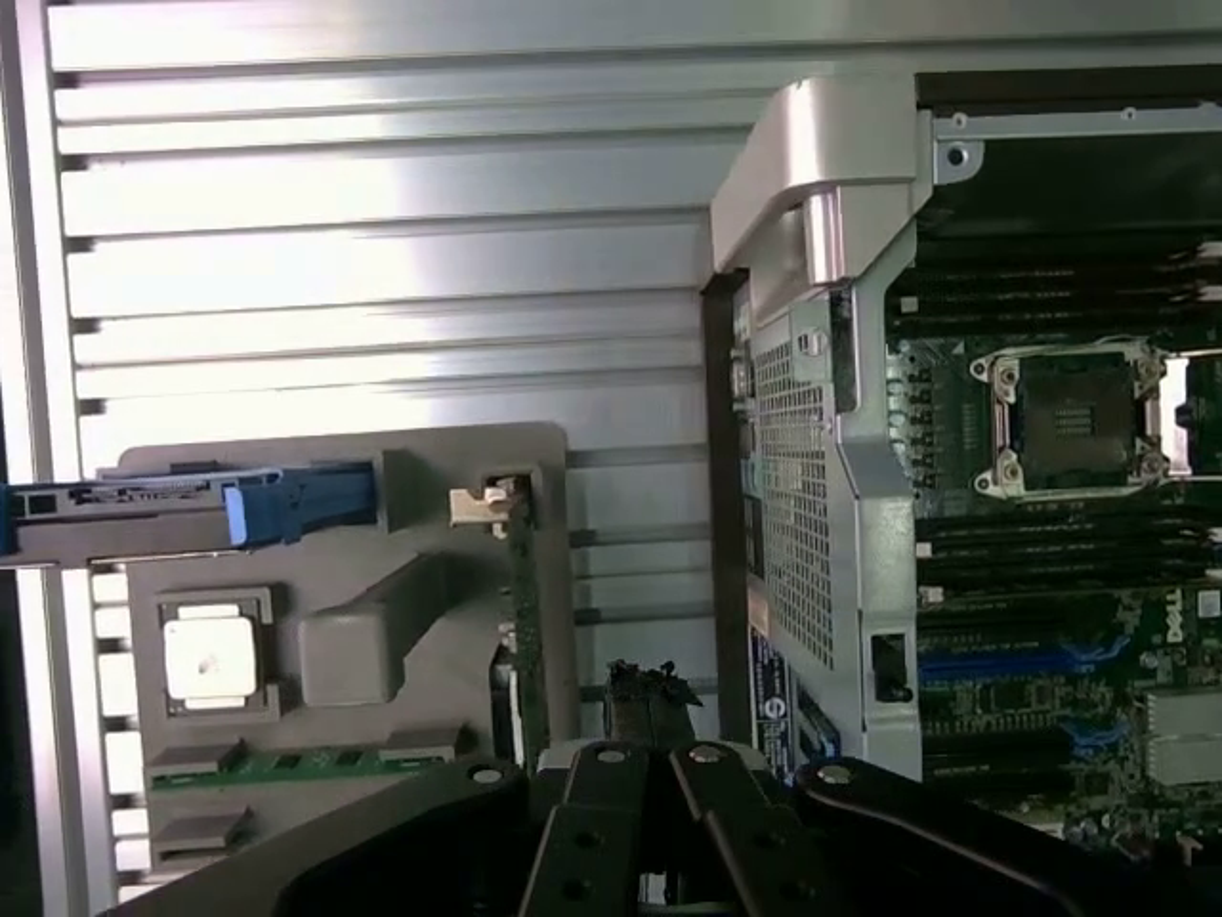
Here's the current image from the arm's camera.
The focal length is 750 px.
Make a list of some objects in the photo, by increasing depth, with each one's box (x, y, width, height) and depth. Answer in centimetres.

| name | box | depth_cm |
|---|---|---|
| silver computer case | [710, 75, 512, 703] | 21.5 |
| green expansion card | [151, 749, 292, 42] | 35.3 |

